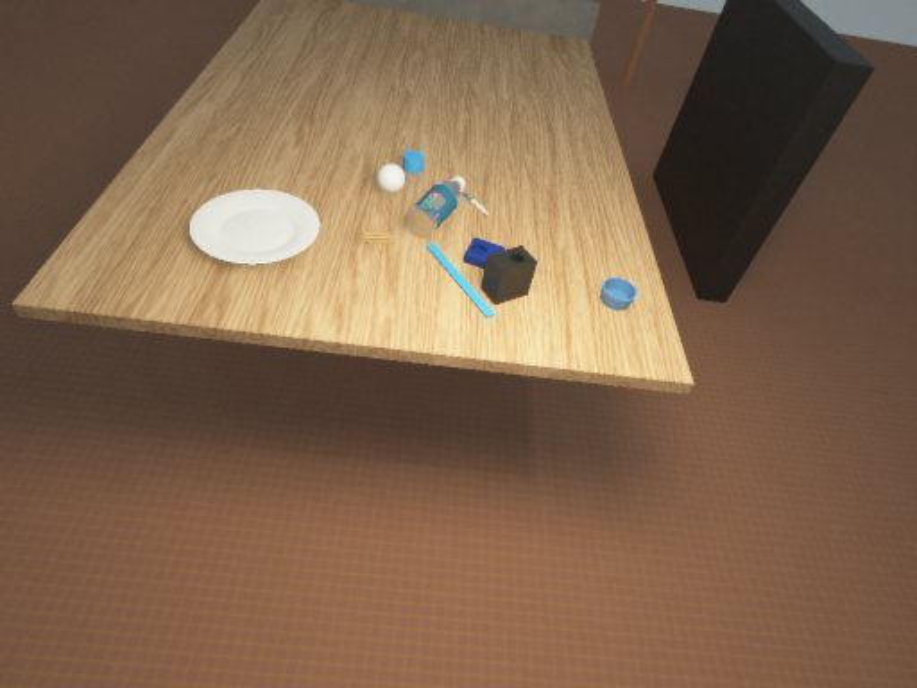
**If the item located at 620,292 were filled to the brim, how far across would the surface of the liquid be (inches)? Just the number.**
2

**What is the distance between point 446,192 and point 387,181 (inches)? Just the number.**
5

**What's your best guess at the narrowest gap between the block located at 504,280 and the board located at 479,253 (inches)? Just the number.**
1

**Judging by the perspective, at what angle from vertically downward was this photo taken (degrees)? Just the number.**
44

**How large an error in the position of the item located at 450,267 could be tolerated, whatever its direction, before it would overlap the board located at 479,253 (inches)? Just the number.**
1

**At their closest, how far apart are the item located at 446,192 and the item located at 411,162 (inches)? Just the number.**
4

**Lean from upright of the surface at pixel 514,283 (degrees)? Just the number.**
0

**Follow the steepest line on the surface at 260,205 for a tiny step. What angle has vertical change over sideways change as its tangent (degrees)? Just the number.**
13

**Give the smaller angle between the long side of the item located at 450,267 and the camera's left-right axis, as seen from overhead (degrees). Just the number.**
58

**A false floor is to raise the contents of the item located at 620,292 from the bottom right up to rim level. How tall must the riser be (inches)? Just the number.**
1

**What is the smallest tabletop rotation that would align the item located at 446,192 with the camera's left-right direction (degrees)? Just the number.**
65

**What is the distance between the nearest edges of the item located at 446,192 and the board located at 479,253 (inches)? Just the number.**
3

